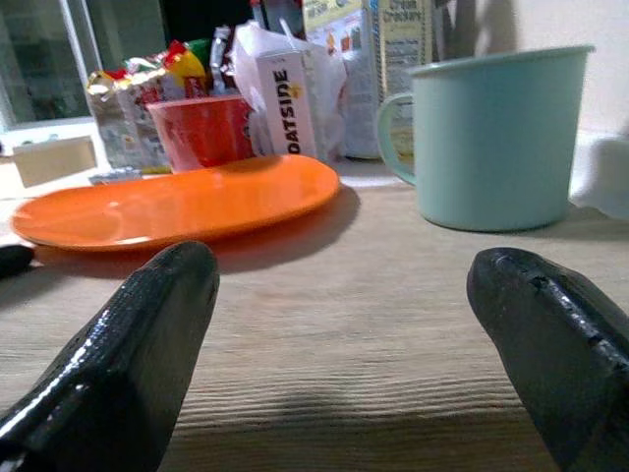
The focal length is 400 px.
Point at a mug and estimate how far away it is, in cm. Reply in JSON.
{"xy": [496, 115], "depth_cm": 17.5}
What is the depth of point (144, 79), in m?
0.49
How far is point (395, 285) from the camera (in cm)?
15.3
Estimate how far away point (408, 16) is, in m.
0.38
